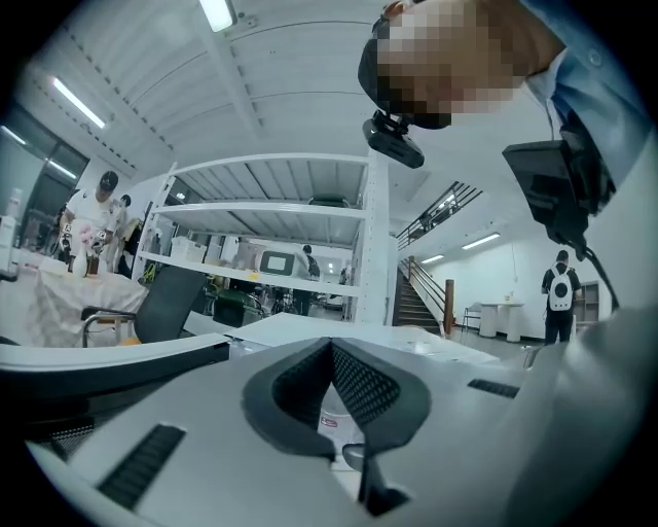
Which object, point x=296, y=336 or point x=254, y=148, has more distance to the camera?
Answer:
point x=254, y=148
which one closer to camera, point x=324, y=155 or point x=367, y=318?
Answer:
point x=324, y=155
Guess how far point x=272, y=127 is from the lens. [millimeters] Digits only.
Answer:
1500
